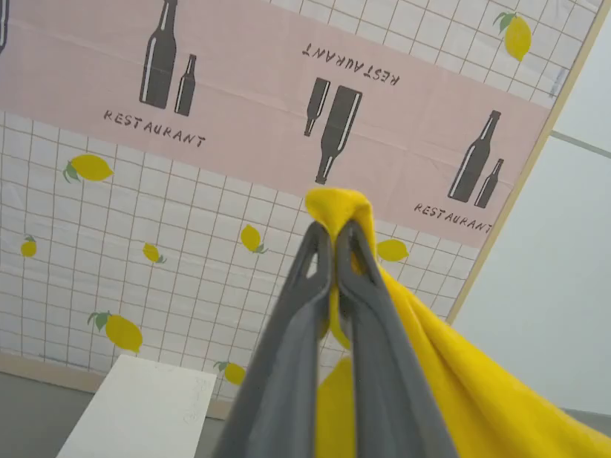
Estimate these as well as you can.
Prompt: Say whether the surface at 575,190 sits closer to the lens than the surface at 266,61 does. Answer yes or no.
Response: no

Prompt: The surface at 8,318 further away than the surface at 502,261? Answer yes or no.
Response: no

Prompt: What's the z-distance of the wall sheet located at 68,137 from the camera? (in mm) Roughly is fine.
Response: 637

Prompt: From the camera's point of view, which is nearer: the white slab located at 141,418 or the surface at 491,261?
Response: white slab located at 141,418

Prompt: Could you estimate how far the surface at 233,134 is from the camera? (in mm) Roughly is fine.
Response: 647

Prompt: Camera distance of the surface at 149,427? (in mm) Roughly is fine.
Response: 717

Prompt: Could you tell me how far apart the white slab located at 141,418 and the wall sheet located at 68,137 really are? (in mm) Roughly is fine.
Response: 546

